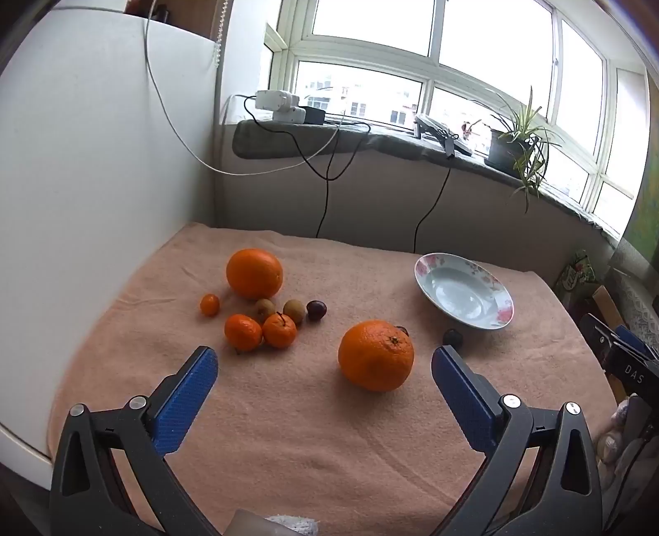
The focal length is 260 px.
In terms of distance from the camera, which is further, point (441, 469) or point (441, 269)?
point (441, 269)

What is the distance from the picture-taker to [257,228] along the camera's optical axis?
0.604 meters

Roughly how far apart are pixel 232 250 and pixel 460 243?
0.555 meters

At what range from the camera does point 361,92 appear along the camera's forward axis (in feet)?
3.495

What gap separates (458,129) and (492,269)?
0.991m

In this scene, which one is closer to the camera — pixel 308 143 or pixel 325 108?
pixel 308 143

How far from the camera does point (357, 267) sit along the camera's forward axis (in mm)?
403

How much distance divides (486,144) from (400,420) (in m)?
1.450

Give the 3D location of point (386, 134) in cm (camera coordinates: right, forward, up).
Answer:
(12.7, 50.2, 29.9)

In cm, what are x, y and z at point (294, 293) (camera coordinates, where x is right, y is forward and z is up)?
(-4.7, 33.6, -3.4)

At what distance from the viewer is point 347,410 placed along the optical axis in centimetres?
20.9

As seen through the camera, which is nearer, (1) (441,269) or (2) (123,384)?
(2) (123,384)

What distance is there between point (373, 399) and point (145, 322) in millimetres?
275

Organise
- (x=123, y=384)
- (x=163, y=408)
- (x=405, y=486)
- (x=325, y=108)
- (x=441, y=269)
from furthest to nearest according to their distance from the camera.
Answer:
(x=325, y=108) > (x=441, y=269) > (x=123, y=384) > (x=405, y=486) > (x=163, y=408)

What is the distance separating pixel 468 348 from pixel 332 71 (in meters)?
1.310

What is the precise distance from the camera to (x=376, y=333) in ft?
0.734

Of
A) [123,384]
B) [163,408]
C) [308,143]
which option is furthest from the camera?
[308,143]

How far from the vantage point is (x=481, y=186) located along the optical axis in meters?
0.528

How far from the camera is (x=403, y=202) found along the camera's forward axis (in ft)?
1.818

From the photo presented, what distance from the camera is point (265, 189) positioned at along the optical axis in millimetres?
549

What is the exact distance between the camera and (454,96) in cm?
100.6

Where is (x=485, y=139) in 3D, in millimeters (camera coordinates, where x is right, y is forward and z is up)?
(859, 1073, 710)

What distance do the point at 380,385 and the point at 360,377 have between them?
1.9 cm
